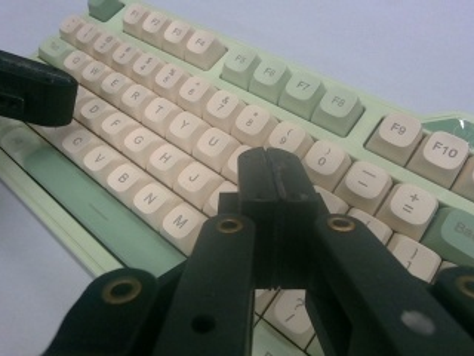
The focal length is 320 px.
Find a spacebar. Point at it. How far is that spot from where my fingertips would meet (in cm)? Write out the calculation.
Where the fingertips would meet: pixel (268, 196), depth ≈ 11.2 cm
Spacebar: pixel (123, 233), depth ≈ 13.6 cm
Forward = object depth − fingertip depth = 13.6 − 11.2 = 2.4 cm
Right of the fingertips ≈ -5.9 cm
Down from the fingertips ≈ 1.7 cm
Distance = √(forward² + right² + down²) = √(2.4² + (-5.9)² + 1.7²) = 6.6 cm
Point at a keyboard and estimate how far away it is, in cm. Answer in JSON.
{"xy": [188, 98], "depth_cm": 16.2}
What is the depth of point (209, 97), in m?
0.16
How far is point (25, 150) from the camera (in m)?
0.17
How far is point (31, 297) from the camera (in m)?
0.15
